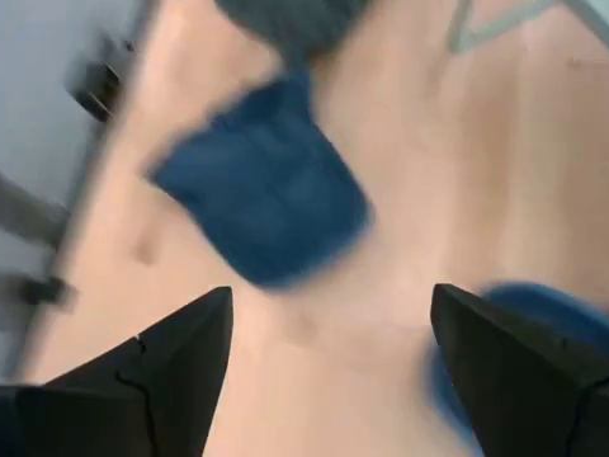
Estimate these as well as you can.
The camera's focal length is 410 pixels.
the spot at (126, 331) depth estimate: 15.3 inches.
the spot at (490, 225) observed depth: 15.4 inches.
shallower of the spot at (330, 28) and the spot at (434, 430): The spot at (434, 430).
